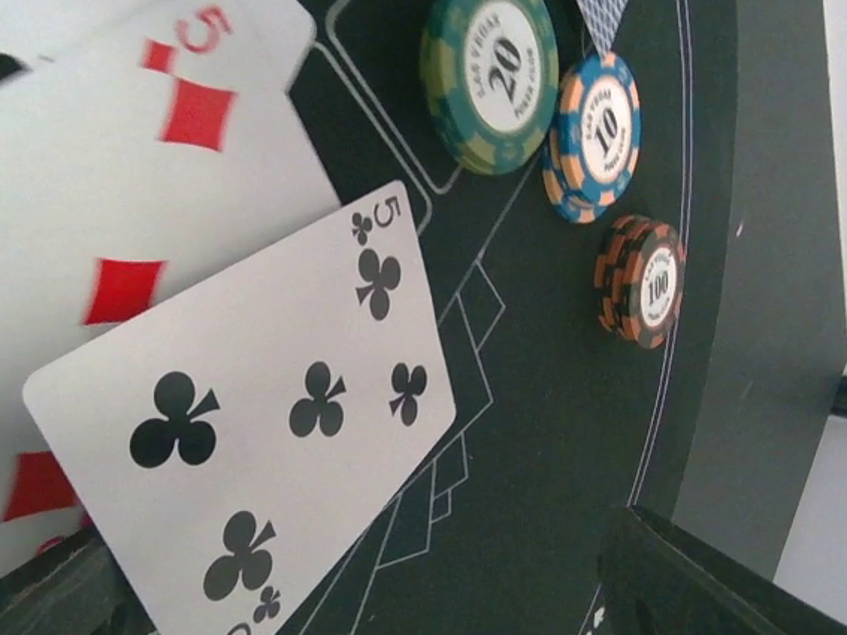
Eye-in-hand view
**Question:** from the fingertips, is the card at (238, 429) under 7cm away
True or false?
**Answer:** True.

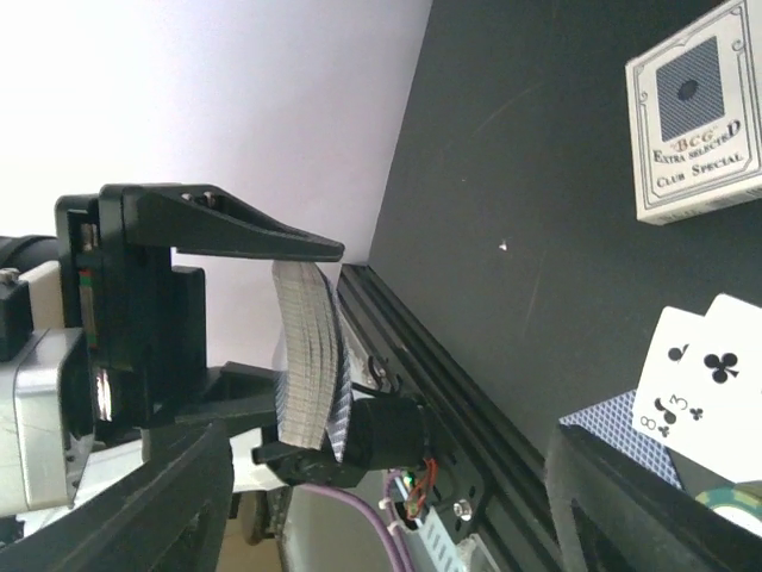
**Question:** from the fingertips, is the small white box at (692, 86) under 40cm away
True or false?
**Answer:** True.

